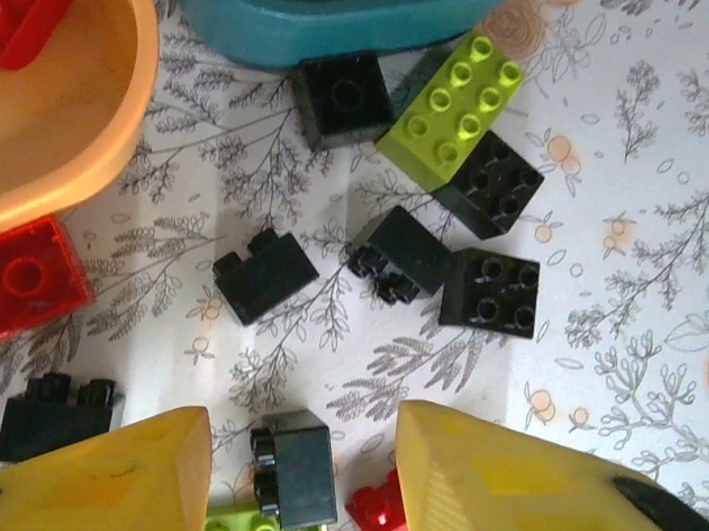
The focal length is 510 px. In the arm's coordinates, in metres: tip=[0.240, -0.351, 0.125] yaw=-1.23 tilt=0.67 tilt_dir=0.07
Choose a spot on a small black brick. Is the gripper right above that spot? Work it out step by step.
Small black brick: at (301, 464)
Spot straight below the gripper: (246, 383)
Offset right in the image ~ 0.015 m
Offset up in the image ~ -0.024 m
Image right, in the arm's axes = (cos(yaw), sin(yaw)) = (cos(-1.23), sin(-1.23)) = (0.334, -0.942)
Image up, in the arm's axes = (-sin(yaw), cos(yaw)) = (0.942, 0.334)
Move = offset right * image right + offset up * image up = 0.015 * (0.334, -0.942) + (-0.024) * (0.942, 0.334) = (-0.018, -0.022) m
Target = tip + move = (0.240, -0.351) + (-0.018, -0.022) = (0.222, -0.373) m
Length of the move = sqrt((-0.018)**2 + (-0.022)**2) = 0.028 m
Lined up (within 0.02 m)? 0.028 >= 0.02, so no
